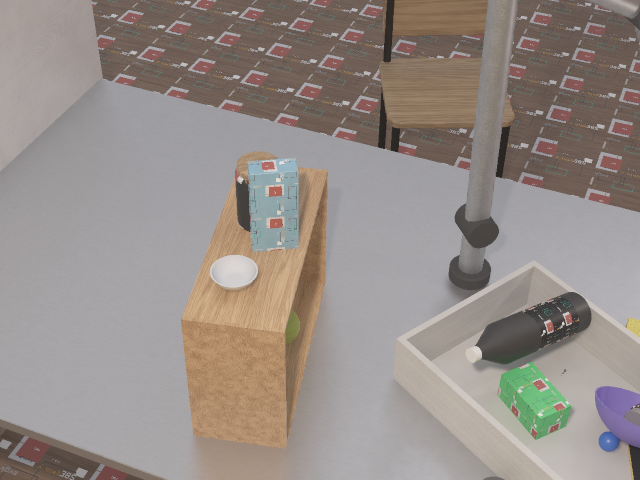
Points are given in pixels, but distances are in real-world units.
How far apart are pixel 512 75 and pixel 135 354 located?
2.861 metres

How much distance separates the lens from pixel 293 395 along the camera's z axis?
211.9 centimetres

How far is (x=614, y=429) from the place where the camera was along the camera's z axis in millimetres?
1968

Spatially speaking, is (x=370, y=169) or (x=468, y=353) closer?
(x=468, y=353)

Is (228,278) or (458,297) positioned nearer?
(228,278)

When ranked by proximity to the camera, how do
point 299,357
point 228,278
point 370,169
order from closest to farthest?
point 228,278 < point 299,357 < point 370,169

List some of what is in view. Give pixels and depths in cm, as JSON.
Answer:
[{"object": "ball", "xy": [608, 441], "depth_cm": 200.2}, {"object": "box", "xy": [274, 204], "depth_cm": 190.2}]

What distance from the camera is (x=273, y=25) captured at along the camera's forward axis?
490.0cm

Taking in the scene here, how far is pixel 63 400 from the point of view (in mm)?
2112

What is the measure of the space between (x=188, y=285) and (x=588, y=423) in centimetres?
93.5

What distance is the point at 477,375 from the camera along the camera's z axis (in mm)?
2173

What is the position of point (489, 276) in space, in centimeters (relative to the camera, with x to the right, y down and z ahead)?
(39.2, 8.4, 237.8)

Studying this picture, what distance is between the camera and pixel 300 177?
215.2 centimetres

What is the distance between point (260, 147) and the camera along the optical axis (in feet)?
9.146

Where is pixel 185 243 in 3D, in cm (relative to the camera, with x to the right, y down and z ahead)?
(-32.5, 0.8, 248.6)

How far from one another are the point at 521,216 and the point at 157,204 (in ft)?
3.006

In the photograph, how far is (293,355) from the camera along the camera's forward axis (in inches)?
86.73

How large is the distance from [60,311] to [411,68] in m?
1.882
